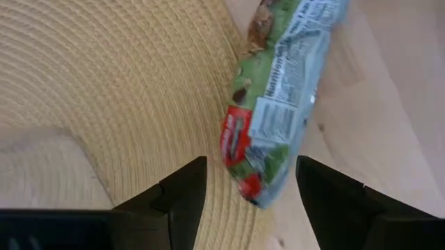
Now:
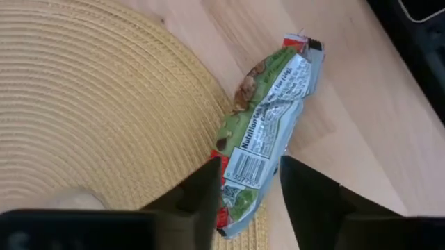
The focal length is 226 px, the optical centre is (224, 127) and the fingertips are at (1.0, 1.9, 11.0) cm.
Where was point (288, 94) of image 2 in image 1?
[317, 20]
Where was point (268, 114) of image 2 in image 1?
[292, 52]
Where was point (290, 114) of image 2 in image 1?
[316, 51]
